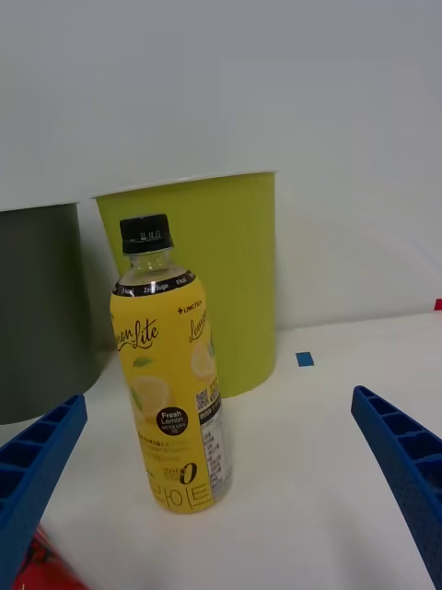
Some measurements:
- the yellow plastic bottle grip opening (cm): 6
- Euclidean distance the gray bin at pixel (x=41, y=313) to the light green bin at pixel (x=235, y=277) (cm): 22
